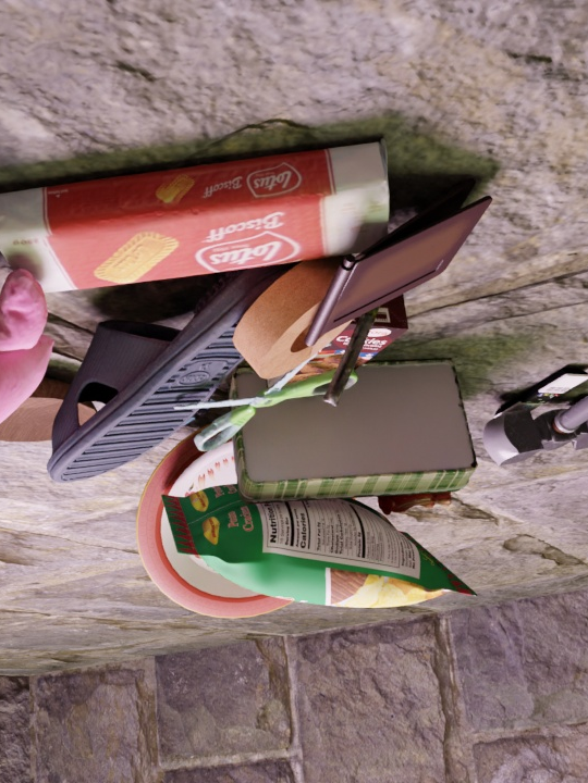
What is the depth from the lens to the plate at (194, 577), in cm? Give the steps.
Edges: (184, 438), (258, 616)
Physical span parallel to the image plane ≈ 19.7 cm
Span in the image = √((258 - 184)² + (616 - 438)²) = 193 px
Focal length ≈ 1000 px
Distance = focal length × physical span / span in the image = 1000 × 19.7 / 193 = 102.1 cm
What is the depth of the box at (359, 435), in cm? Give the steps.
Edges: (235, 439), (469, 429)
Physical span parallel to the image plane ≈ 20.3 cm
Span in the image = √((469 - 235)² + (439 - 429)²) = 234 px
Distance = focal length × physical span / span in the image = 1000 × 20.3 / 234 = 86.8 cm
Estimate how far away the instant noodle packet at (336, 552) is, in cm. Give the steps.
Edges: (175, 548), (468, 586)
Physical span parallel to the image plane ≈ 26.6 cm
Span in the image = √((468 - 175)² + (586 - 548)²) = 295 px
Distance = focal length × physical span / span in the image = 1000 × 26.6 / 295 = 90.2 cm
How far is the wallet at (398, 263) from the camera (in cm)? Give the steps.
Edges: (314, 316), (490, 201)
Physical span parallel to the image plane ≈ 12.7 cm
Span in the image = √((490 - 314)² + (316 - 201)²) = 210 px
Distance = focal length × physical span / span in the image = 1000 × 12.7 / 210 = 60.5 cm
